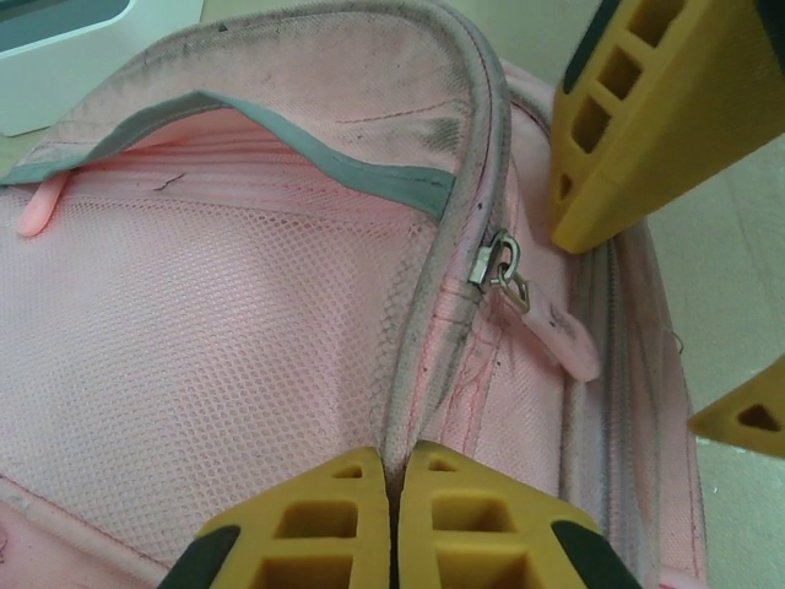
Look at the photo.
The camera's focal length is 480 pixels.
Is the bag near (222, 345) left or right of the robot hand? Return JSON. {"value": "left"}
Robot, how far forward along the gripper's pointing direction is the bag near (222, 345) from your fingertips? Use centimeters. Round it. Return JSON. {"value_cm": 4}
